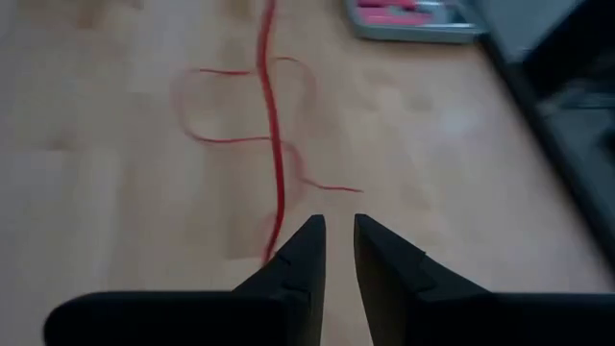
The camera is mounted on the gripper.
What is the distance between the camera and the spot at 99,219? In metres, please. Roughly is fine.
Answer: around 0.24 metres
What depth would a depth sensor at the camera report for the spot at 180,220? In metres, please. Roughly is fine.
Answer: around 0.25 metres
How far into the scene is the spot at 526,34, counting from the camera? In metres, please. Roughly is fine.
Answer: around 2.03 metres
Tell me the distance between the spot at 99,219 and the spot at 114,214. In metres, please. Roughly is fine.
Answer: around 0.01 metres
